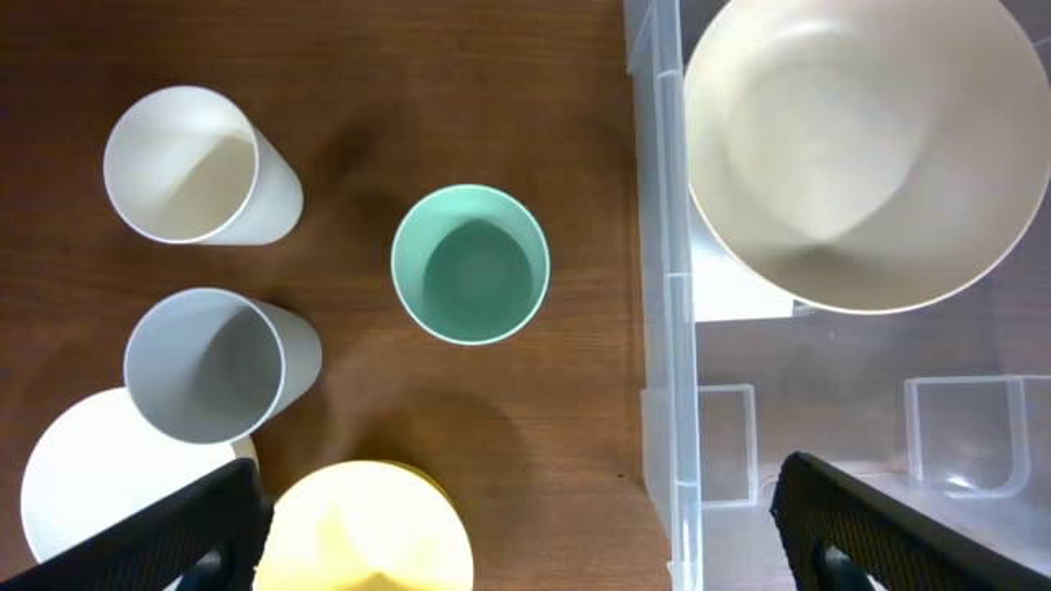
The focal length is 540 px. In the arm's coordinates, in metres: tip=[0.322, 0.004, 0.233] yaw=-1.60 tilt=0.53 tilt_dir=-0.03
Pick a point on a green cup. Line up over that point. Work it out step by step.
Green cup: pixel (468, 255)
Going straight down, the gripper lands at: (524, 377)
Offset right in the image ~ -0.036 m
Offset up in the image ~ 0.076 m
Image right, in the arm's axes = (cos(yaw), sin(yaw)) = (cos(-1.60), sin(-1.60)) = (-0.029, -1.000)
Image up, in the arm's axes = (-sin(yaw), cos(yaw)) = (1.000, -0.029)
Move = offset right * image right + offset up * image up = -0.036 * (-0.029, -1.000) + 0.076 * (1.000, -0.029) = (0.077, 0.034) m
Target = tip + move = (0.322, 0.004) + (0.077, 0.034) = (0.399, 0.038) m
Length of the move = sqrt(0.077**2 + 0.034**2) = 0.084 m
Already lined up (within 0.02 m)? 0.084 >= 0.02, so no
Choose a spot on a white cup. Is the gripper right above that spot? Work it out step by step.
White cup: pixel (202, 183)
Going straight down, the gripper lands at: (524, 377)
Offset right in the image ~ -0.195 m
Offset up in the image ~ 0.116 m
Image right, in the arm's axes = (cos(yaw), sin(yaw)) = (cos(-1.60), sin(-1.60)) = (-0.029, -1.000)
Image up, in the arm's axes = (-sin(yaw), cos(yaw)) = (1.000, -0.029)
Move = offset right * image right + offset up * image up = -0.195 * (-0.029, -1.000) + 0.116 * (1.000, -0.029) = (0.122, 0.192) m
Target = tip + move = (0.322, 0.004) + (0.122, 0.192) = (0.444, 0.196) m
Length of the move = sqrt(0.122**2 + 0.192**2) = 0.227 m
Lined up (within 0.02 m)? 0.227 >= 0.02, so no
